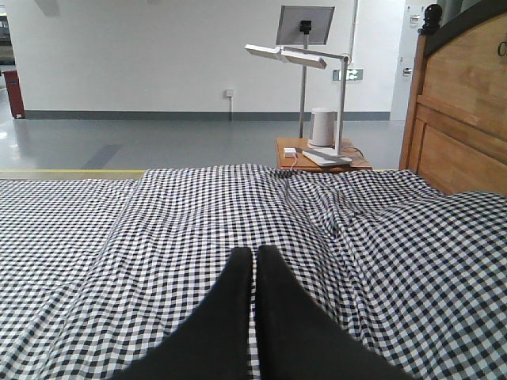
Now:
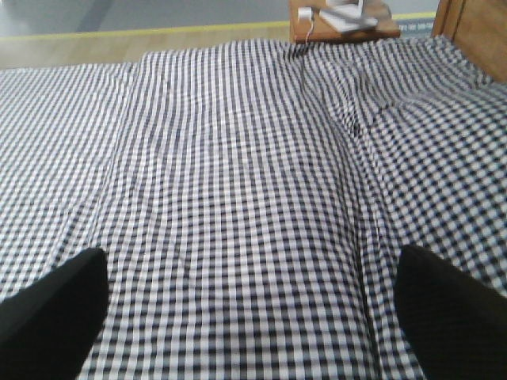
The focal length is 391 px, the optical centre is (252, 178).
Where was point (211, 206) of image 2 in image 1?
[196, 280]
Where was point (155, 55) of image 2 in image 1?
[156, 171]
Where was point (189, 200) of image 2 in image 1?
[175, 276]
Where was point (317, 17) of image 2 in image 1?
[300, 155]
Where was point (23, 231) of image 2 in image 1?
[1, 308]
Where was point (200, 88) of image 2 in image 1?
[195, 194]
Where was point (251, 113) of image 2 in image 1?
[239, 212]
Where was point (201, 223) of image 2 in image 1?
[185, 295]
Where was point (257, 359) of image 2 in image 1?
out of view
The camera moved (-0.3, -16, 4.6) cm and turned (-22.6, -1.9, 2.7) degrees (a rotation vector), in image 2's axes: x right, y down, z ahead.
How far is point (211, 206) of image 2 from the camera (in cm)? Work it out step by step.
In image 1: (196, 280)
Lens distortion: small
With the camera's turn undone = (196, 280) rotated by (22.6, 1.9, -2.7) degrees = (212, 125)
Parallax in y = 125 − 206 = -81 px
Pixels from centre = 125 − 178 = -53 px
Depth = (focal length × move down − pixels from centre × move ahead) / parallax = (391 × (-16) − (-53) × 4.6) / (-81) = (-6256 − (-243.8)) / (-81) = -6012.2 / (-81) = 74.2 cm
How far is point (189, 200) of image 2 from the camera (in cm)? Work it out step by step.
In image 1: (175, 276)
Lens distortion: small
With the camera's turn undone = (175, 276) rotated by (22.6, 1.9, -2.7) degrees = (191, 122)
Parallax in y = 122 − 200 = -78 px
Pixels from centre = 122 − 178 = -56 px
Depth = (focal length × move down − pixels from centre × move ahead) / parallax = (391 × (-16) − (-56) × 4.6) / (-78) = (-6256 − (-257.6)) / (-78) = -5998.4 / (-78) = 76.9 cm
